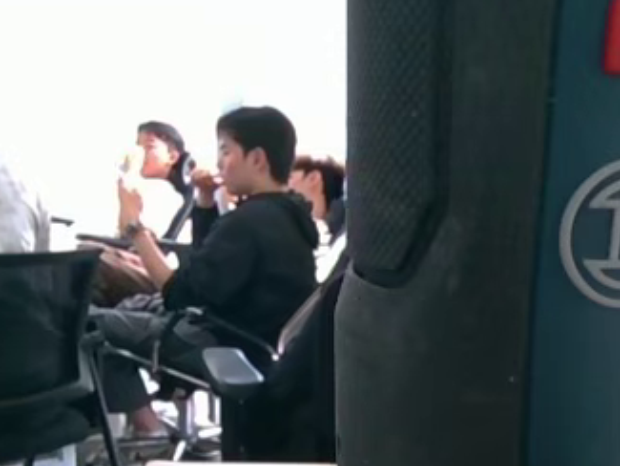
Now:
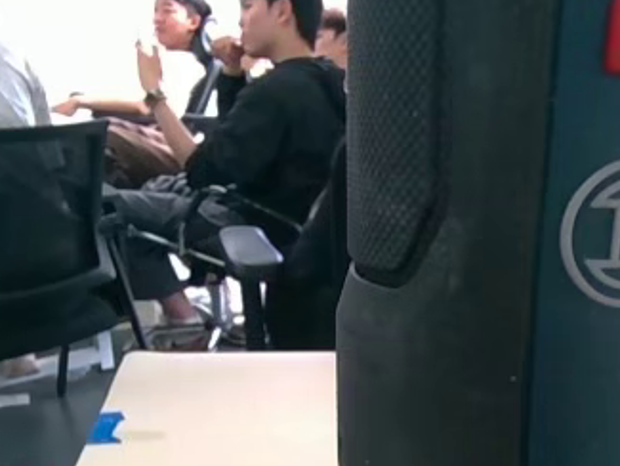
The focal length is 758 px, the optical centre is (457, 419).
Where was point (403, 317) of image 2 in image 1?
on the gripper
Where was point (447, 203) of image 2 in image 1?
on the gripper
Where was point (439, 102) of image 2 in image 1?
on the gripper
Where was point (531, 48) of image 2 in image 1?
on the gripper
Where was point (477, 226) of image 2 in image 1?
on the gripper
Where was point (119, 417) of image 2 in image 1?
out of view
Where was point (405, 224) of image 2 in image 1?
on the gripper
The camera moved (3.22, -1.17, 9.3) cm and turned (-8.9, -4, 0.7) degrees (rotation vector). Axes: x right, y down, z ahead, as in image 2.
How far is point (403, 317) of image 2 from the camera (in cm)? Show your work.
Same point in image 1: it moves with the camera, so can't triangulate
Depth: about 6.5 cm
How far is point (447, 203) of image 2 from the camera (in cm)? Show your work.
Same point in image 1: it moves with the camera, so can't triangulate
Depth: about 6.0 cm
